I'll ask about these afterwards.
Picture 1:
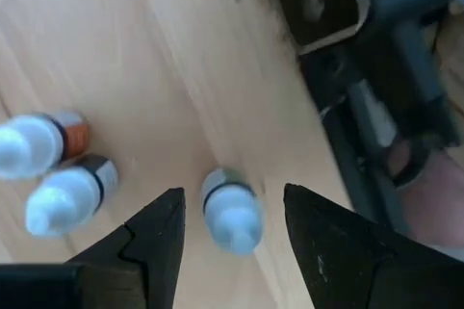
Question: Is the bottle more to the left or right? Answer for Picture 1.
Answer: left

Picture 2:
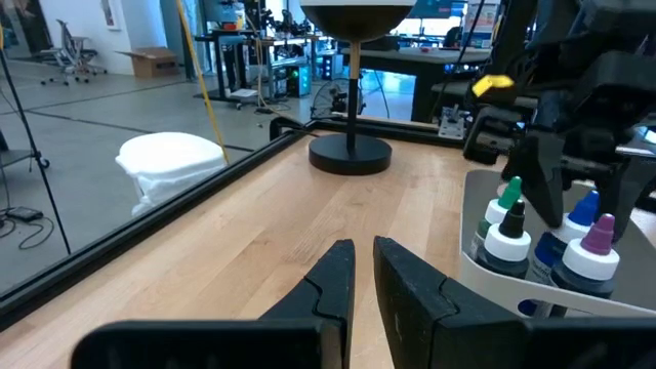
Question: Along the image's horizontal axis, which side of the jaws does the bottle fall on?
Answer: right

